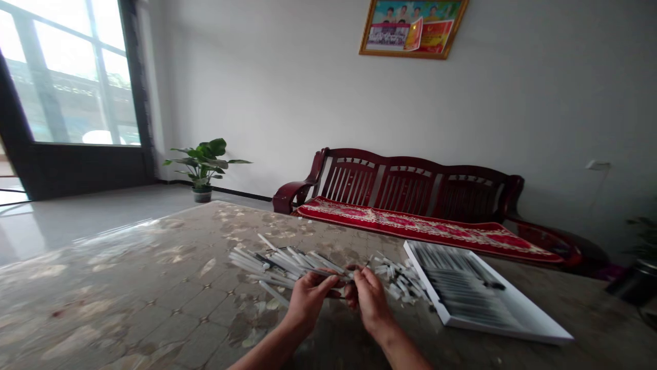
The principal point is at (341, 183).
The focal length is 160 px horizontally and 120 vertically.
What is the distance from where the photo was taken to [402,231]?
977mm

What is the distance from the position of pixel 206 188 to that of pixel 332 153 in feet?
4.792

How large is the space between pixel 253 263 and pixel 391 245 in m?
0.468

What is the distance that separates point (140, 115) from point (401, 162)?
9.246 feet

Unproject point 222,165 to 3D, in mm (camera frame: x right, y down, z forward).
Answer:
(-1016, -200, 1381)

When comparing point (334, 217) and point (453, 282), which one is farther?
point (334, 217)

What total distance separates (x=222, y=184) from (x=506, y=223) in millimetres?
2645

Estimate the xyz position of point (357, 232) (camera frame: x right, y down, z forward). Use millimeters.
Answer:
(70, 278, 675)

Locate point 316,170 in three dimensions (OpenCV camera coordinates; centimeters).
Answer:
(-23.3, -15.8, 151.8)

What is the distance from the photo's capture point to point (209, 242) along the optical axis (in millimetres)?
491

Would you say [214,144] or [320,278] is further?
[214,144]

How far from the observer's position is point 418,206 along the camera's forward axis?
1441 mm

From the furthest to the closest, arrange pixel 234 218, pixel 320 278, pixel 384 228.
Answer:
pixel 384 228 → pixel 234 218 → pixel 320 278

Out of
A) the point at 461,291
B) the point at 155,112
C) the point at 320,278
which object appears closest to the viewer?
the point at 320,278

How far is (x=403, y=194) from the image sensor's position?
144.9 cm

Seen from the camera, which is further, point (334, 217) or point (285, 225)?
point (334, 217)

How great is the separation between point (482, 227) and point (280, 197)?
163.7 cm

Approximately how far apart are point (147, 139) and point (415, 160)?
9.619 feet

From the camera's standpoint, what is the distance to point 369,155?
1496mm

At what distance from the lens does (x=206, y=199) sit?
1720 mm

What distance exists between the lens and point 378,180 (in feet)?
4.812

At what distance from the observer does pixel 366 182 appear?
1480 mm

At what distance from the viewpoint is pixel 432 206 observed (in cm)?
142.8
